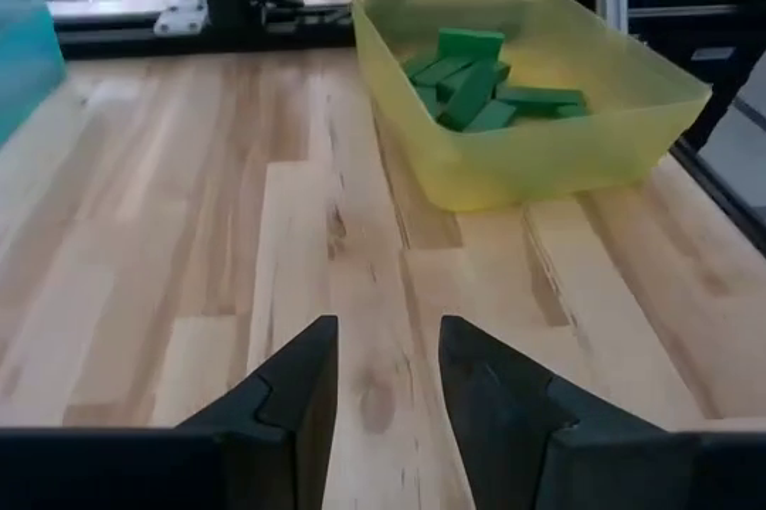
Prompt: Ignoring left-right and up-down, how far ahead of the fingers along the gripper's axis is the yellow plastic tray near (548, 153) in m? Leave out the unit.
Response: 0.215

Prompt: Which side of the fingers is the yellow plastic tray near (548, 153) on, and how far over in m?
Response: 0.120 to the right

